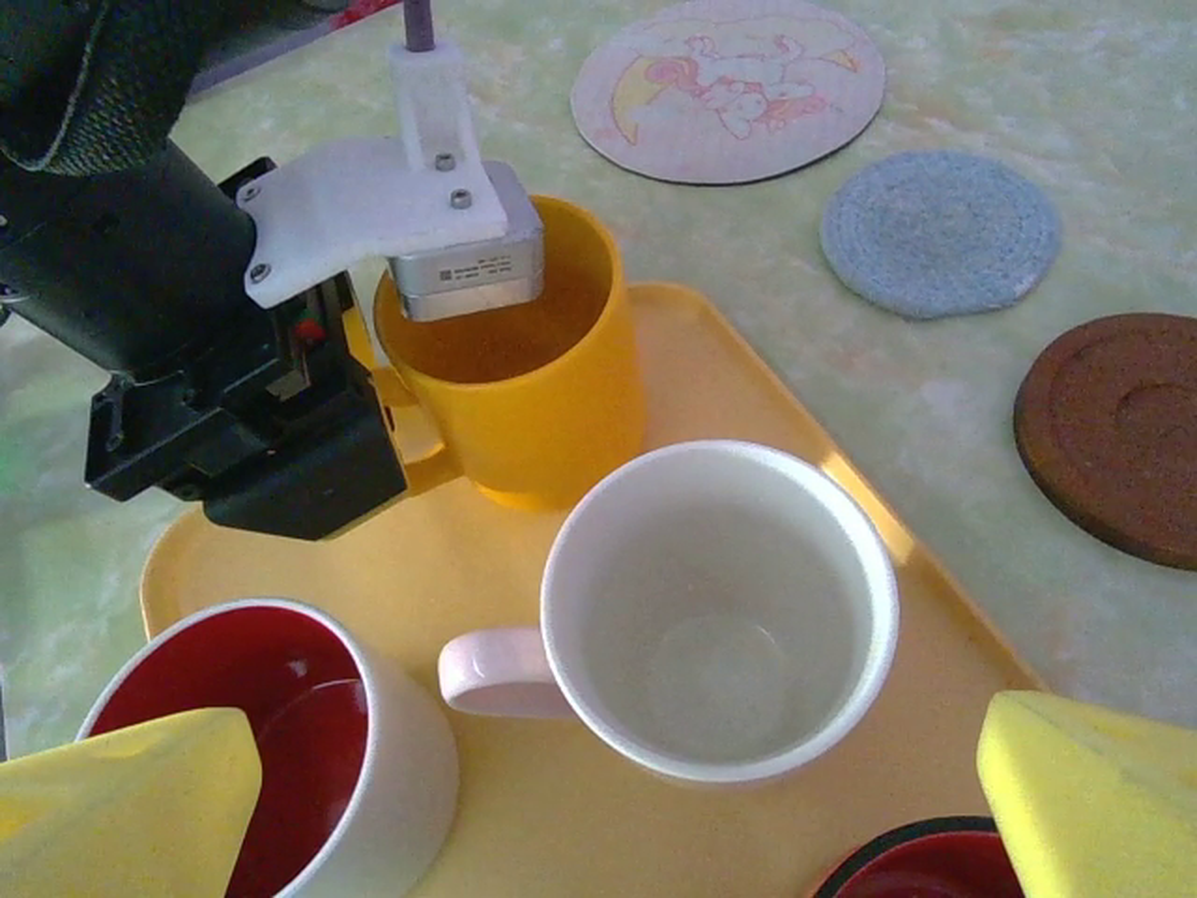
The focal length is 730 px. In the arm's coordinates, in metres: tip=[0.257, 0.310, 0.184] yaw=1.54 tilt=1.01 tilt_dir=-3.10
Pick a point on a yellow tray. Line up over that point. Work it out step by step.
Yellow tray: at (558, 818)
Spot straight below the gripper: (683, 845)
Gap right in the image ≈ -0.041 m
Gap up in the image ≈ 0.010 m
Image right, in the arm's axes = (cos(yaw), sin(yaw)) = (cos(1.54), sin(1.54)) = (0.031, 1.000)
Image up, in the arm's axes = (-sin(yaw), cos(yaw)) = (-1.000, 0.031)
Move = gap right * image right + gap up * image up = -0.041 * (0.031, 1.000) + 0.010 * (-1.000, 0.031) = (-0.011, -0.041) m
New position = tip + move = (0.257, 0.310) + (-0.011, -0.041) = (0.246, 0.269) m
Distance to move = sqrt((-0.011)^2 + (-0.041)^2) = 0.042 m
Lined up already (within 0.02 m)? 0.042 >= 0.02, so no
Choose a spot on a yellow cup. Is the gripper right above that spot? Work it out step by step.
Yellow cup: at (530, 388)
Spot straight below the gripper: (683, 845)
Gap right in the image ≈ -0.031 m
Gap up in the image ≈ 0.112 m
Image right, in the arm's axes = (cos(yaw), sin(yaw)) = (cos(1.54), sin(1.54)) = (0.031, 1.000)
Image up, in the arm's axes = (-sin(yaw), cos(yaw)) = (-1.000, 0.031)
Move = gap right * image right + gap up * image up = -0.031 * (0.031, 1.000) + 0.112 * (-1.000, 0.031) = (-0.113, -0.028) m
New position = tip + move = (0.257, 0.310) + (-0.113, -0.028) = (0.144, 0.282) m
Distance to move = sqrt((-0.113)^2 + (-0.028)^2) = 0.116 m
Lined up (within 0.02 m)? 0.116 >= 0.02, so no
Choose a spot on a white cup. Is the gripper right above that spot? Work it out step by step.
White cup: at (717, 635)
Spot straight below the gripper: (683, 845)
Gap right in the image ≈ 0.017 m
Gap up in the image ≈ 0.066 m
Image right, in the arm's axes = (cos(yaw), sin(yaw)) = (cos(1.54), sin(1.54)) = (0.031, 1.000)
Image up, in the arm's axes = (-sin(yaw), cos(yaw)) = (-1.000, 0.031)
Move = gap right * image right + gap up * image up = 0.017 * (0.031, 1.000) + 0.066 * (-1.000, 0.031) = (-0.065, 0.019) m
New position = tip + move = (0.257, 0.310) + (-0.065, 0.019) = (0.192, 0.329) m
Distance to move = sqrt((-0.065)^2 + 0.019^2) = 0.068 m
Lined up (within 0.02 m)? 0.068 >= 0.02, so no
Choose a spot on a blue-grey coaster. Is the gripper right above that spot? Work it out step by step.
Blue-grey coaster: at (937, 234)
Spot straight below the gripper: (683, 845)
Gap right in the image ≈ 0.138 m
Gap up in the image ≈ 0.249 m
Image right, in the arm's axes = (cos(yaw), sin(yaw)) = (cos(1.54), sin(1.54)) = (0.031, 1.000)
Image up, in the arm's axes = (-sin(yaw), cos(yaw)) = (-1.000, 0.031)
Move = gap right * image right + gap up * image up = 0.138 * (0.031, 1.000) + 0.249 * (-1.000, 0.031) = (-0.245, 0.146) m
New position = tip + move = (0.257, 0.310) + (-0.245, 0.146) = (0.012, 0.456) m
Distance to move = sqrt((-0.245)^2 + 0.146^2) = 0.285 m
Lined up (within 0.02 m)? 0.285 >= 0.02, so no
